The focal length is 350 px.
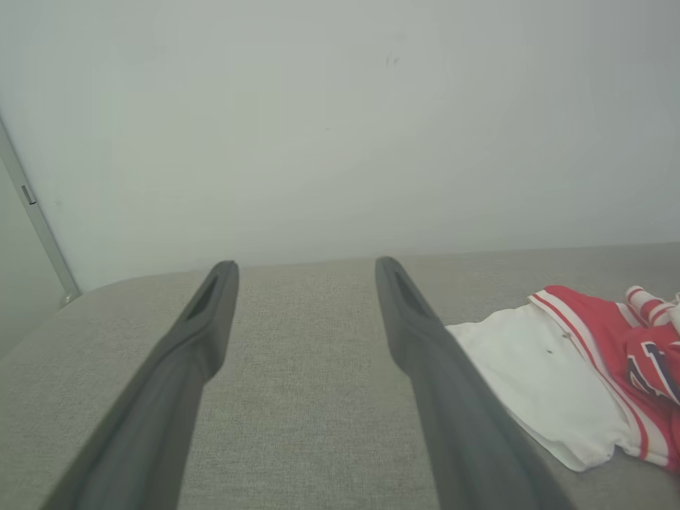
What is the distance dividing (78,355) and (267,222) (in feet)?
1.178

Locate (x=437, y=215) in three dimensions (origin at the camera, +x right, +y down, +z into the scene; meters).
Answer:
(0.170, -0.070, 0.622)

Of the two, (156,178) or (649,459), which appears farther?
(156,178)

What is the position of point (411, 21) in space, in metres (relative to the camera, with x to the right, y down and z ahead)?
(0.102, -0.338, 0.493)

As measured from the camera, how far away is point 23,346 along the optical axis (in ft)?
1.211

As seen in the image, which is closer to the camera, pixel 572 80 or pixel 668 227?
pixel 572 80

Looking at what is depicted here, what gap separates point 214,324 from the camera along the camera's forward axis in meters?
0.082

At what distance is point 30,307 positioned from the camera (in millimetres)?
588

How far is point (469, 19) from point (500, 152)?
8.06 inches

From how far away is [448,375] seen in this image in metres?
0.068

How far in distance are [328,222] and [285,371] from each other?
0.372m

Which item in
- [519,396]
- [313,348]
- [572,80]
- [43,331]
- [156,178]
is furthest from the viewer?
[156,178]

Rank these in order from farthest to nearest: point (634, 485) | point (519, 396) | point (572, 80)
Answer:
1. point (572, 80)
2. point (519, 396)
3. point (634, 485)

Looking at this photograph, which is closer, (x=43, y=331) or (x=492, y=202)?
(x=43, y=331)

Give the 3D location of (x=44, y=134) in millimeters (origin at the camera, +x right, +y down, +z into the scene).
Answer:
(-505, -207, 552)

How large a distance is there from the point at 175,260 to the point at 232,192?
0.626ft

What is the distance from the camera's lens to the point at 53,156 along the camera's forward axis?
570 millimetres

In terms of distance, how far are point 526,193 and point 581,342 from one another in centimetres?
39.3

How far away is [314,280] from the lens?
43.2 centimetres

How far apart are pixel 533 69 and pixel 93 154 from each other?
0.728 m

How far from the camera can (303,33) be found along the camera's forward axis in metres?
0.498

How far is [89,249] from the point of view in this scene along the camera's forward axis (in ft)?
2.160

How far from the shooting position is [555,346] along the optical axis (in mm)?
289
